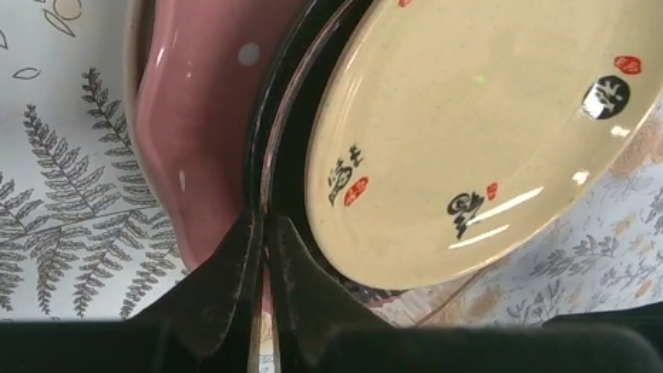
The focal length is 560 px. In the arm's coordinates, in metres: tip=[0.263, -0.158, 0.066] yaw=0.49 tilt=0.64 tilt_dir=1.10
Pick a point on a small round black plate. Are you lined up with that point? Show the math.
Small round black plate: pixel (265, 113)
Spot straight below the gripper: (237, 198)
Gap right in the picture ~ 0.010 m
Gap up in the picture ~ 0.024 m
Picture right, in the arm's axes = (cos(yaw), sin(yaw)) = (cos(0.49), sin(0.49)) = (0.882, 0.471)
Picture up, in the arm's axes = (-sin(yaw), cos(yaw)) = (-0.471, 0.882)
Move = gap right * picture right + gap up * picture up = 0.010 * (0.882, 0.471) + 0.024 * (-0.471, 0.882) = (-0.002, 0.026) m
Goal = tip + move = (0.263, -0.158) + (-0.002, 0.026) = (0.261, -0.132) m
Length of the move = sqrt((-0.002)**2 + 0.026**2) = 0.026 m
Lined up (within 0.02 m)? 0.026 >= 0.02, so no
